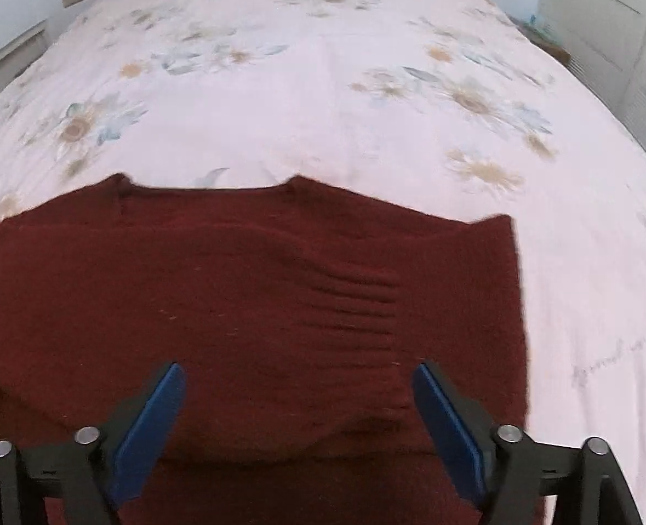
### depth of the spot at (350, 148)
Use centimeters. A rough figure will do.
32 cm

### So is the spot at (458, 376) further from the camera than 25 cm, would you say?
nope

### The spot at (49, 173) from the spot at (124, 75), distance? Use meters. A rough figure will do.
0.27 m

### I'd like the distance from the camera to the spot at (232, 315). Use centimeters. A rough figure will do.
21 cm

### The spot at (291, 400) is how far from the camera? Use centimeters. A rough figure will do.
18 cm

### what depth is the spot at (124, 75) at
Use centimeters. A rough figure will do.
46 cm

